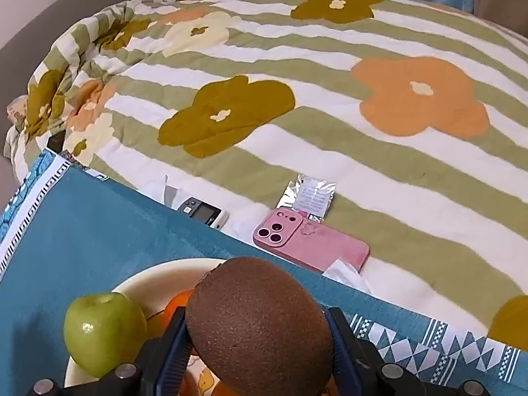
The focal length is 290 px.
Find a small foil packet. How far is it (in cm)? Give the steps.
Pixel: (309, 196)
Endpoints: (286, 188), (329, 203)
Size in the image = sqrt((329 - 286)^2 + (203 - 188)^2) = 46 px
Physical size ≈ 6.8 cm
Depth = focal length * physical size / size in the image = 290 * 6.8 / 46 = 42.9 cm
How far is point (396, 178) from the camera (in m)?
0.395
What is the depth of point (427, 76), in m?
0.440
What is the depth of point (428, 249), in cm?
32.9
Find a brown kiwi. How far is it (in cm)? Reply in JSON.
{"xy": [259, 331], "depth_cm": 9.2}
